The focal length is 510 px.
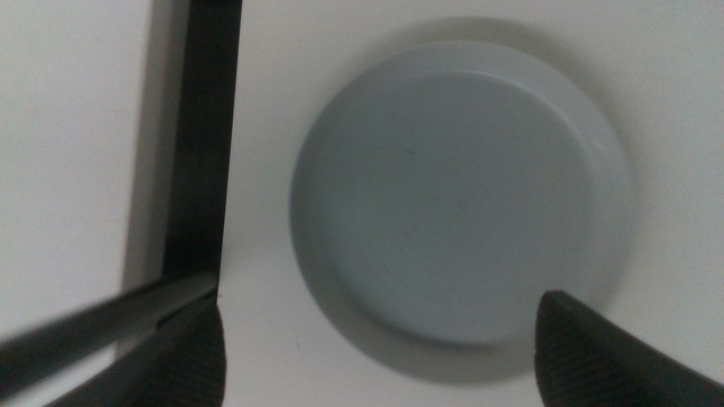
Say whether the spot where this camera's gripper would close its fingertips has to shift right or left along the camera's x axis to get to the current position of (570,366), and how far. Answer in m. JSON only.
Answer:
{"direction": "right", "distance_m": 0.036}

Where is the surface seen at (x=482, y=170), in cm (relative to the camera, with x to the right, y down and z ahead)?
(6.4, -2.0, 28.7)

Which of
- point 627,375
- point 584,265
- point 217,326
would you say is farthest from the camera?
point 584,265

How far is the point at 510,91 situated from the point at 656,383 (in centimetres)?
23.5

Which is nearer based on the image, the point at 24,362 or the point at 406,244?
the point at 24,362

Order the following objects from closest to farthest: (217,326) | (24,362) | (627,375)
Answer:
(627,375), (217,326), (24,362)

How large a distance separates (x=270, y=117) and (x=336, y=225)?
7.3cm

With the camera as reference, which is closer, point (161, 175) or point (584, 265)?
point (584, 265)

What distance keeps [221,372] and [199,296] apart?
0.182 m

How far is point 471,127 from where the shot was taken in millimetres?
289

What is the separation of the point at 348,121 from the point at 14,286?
22.4 centimetres

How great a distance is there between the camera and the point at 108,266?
0.304 metres

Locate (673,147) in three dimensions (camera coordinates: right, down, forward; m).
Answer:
(0.168, -0.032, 0.283)

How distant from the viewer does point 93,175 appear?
30.5 cm

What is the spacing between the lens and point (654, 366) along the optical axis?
0.269ft

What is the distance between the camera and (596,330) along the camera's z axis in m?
0.095

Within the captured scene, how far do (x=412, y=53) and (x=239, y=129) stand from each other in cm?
10.9

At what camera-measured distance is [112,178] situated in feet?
0.999

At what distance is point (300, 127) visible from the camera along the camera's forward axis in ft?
0.963

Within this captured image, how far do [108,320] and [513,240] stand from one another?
201 millimetres

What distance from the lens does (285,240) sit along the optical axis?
29.3 centimetres

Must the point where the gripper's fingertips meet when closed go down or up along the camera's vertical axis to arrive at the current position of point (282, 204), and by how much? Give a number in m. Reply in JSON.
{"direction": "up", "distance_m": 0.030}

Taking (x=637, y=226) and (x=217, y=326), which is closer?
(x=217, y=326)

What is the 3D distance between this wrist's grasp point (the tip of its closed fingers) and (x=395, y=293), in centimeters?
17.2

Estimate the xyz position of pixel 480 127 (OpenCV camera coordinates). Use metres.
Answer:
(0.064, -0.045, 0.289)

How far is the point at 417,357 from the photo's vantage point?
0.285 meters

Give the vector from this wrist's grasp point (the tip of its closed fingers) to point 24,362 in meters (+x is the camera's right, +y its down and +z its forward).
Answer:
(-0.103, 0.017, 0.029)
